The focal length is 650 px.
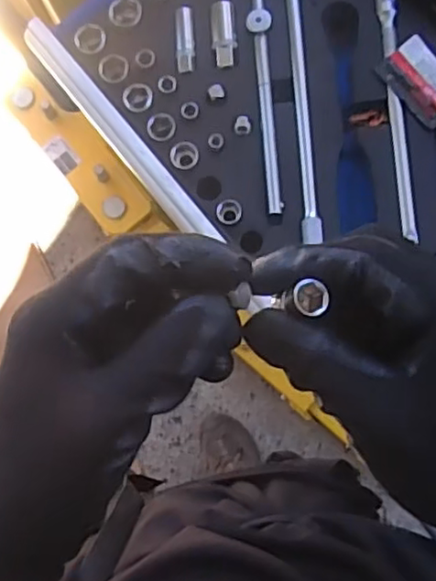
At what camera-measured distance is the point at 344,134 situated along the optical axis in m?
0.607

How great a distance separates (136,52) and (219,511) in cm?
42.4

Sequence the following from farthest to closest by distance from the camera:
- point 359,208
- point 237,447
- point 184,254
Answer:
point 237,447 → point 359,208 → point 184,254

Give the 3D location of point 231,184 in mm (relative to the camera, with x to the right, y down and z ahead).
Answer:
(12, -98, 600)

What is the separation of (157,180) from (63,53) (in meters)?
0.156

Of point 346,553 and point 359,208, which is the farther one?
point 359,208

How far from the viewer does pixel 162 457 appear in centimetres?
142.9

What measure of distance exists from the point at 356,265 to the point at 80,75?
43.3 cm

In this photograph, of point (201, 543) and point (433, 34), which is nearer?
point (201, 543)

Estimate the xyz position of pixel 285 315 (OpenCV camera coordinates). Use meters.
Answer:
(0.028, 0.011, 0.275)

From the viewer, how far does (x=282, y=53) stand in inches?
24.44

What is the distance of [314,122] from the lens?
1.999 feet

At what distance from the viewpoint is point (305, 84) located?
0.615 meters

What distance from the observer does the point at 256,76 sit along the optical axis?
61.8cm

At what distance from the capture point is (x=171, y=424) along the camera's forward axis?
1.442m

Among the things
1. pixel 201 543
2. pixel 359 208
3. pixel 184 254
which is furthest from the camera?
pixel 359 208

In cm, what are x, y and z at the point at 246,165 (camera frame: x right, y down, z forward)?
(2.7, -11.6, 60.3)

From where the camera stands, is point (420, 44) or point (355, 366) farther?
point (420, 44)

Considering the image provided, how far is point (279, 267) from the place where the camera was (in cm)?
27.3

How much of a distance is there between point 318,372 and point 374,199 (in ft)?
1.171

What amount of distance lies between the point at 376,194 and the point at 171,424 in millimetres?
964

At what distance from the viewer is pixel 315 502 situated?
507 mm

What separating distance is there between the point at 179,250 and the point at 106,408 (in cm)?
6.8
